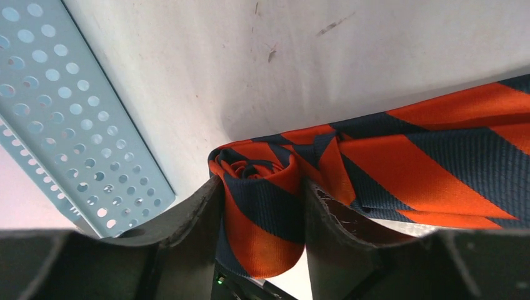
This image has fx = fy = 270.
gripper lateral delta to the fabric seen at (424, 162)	Right 61 mm.
